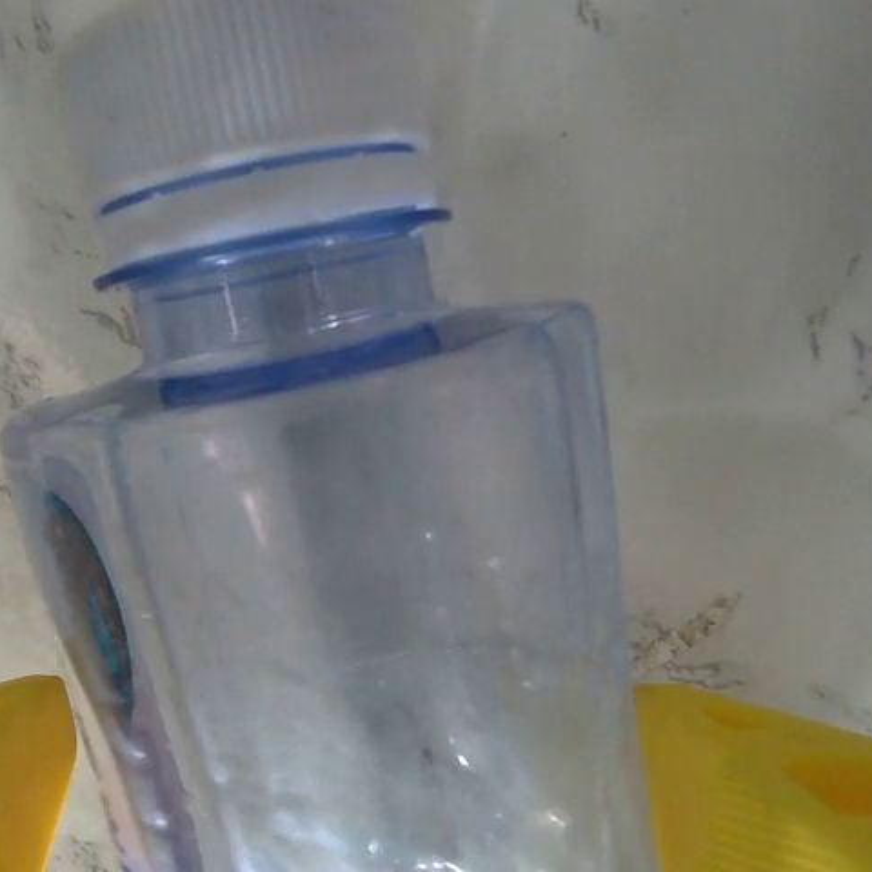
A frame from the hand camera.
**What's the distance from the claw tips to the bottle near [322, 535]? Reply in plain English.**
The bottle near [322, 535] is located 3.0 centimetres from the end effector's fingertips.

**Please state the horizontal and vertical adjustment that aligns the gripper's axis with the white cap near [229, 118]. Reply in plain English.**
To center the white cap near [229, 118] on the tool axis, the gripper moves 1.5 centimetres left and 7.1 centimetres up.

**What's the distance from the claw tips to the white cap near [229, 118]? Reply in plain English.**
The white cap near [229, 118] is located 7.7 centimetres from the end effector's fingertips.

